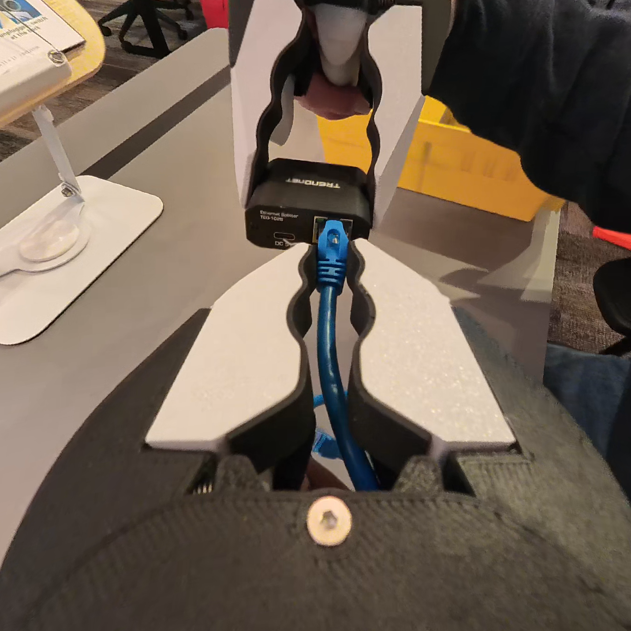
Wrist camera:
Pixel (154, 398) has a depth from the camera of 7.4 centimeters.
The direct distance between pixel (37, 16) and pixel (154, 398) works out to 43.6 centimeters.
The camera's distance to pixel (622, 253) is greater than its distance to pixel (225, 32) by 46.2 centimeters.
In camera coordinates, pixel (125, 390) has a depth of 7.6 centimeters.
